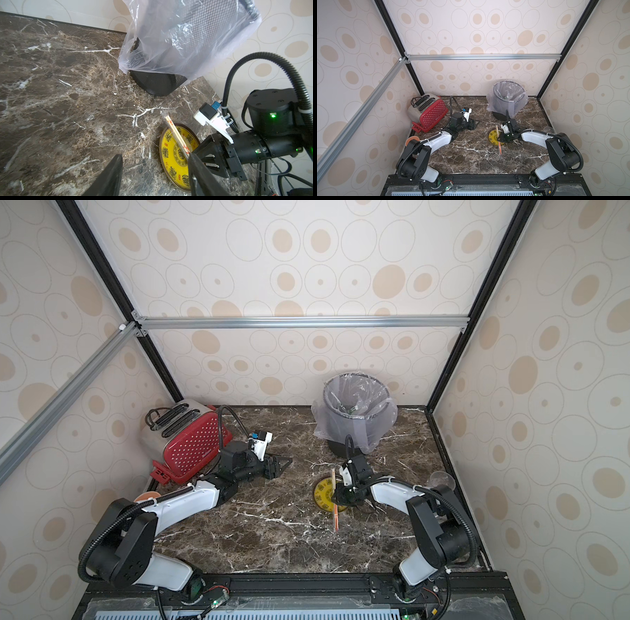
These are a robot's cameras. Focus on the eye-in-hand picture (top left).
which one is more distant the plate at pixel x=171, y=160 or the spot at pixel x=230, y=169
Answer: the plate at pixel x=171, y=160
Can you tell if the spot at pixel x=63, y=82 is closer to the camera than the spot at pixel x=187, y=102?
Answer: yep
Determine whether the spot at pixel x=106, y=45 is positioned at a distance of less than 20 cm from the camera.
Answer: nope
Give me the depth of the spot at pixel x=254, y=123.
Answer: 21.4 cm
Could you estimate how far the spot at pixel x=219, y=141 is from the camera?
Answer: 24.3 cm
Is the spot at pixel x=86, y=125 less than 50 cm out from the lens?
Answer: yep
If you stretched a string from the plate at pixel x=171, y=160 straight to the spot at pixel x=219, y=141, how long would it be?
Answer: 12.1 cm
